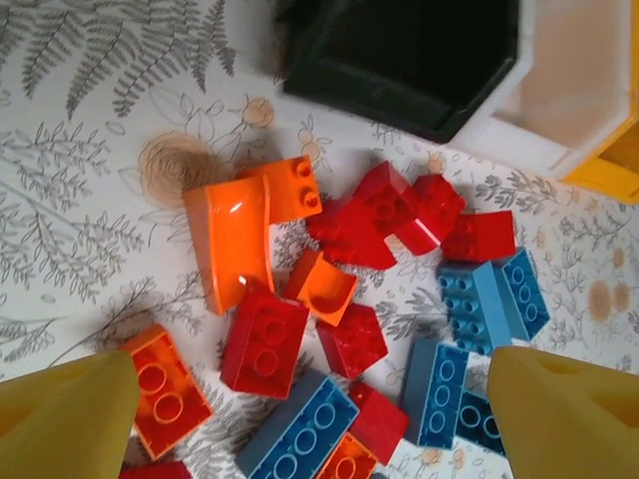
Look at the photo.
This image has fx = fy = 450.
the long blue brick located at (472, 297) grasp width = 3.6 cm
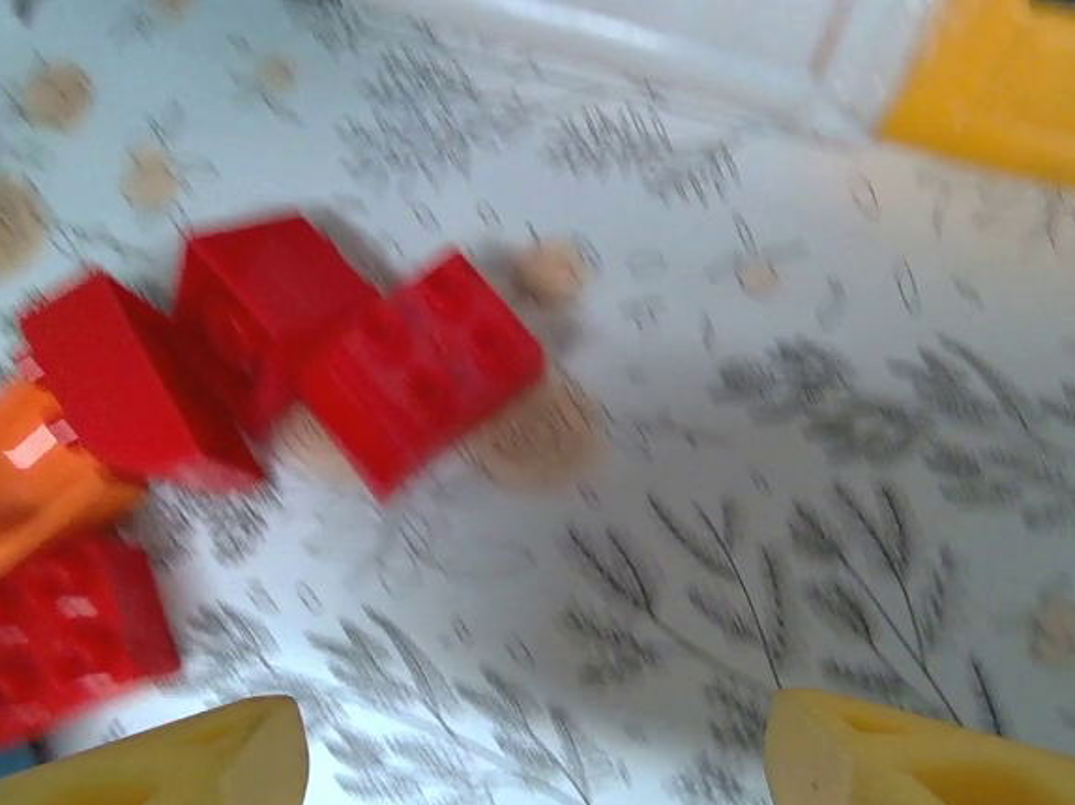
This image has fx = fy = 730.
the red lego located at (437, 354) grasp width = 3.3 cm
